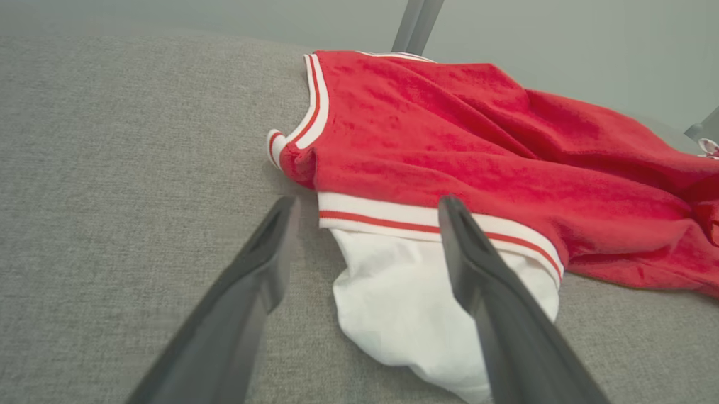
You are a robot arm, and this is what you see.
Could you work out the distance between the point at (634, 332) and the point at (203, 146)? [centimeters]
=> 28.7 cm.
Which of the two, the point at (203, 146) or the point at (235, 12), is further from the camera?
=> The point at (235, 12).
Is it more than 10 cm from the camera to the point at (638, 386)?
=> Yes.
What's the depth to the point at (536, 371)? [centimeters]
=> 6.2 cm.
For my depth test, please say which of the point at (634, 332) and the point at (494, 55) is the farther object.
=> The point at (494, 55).
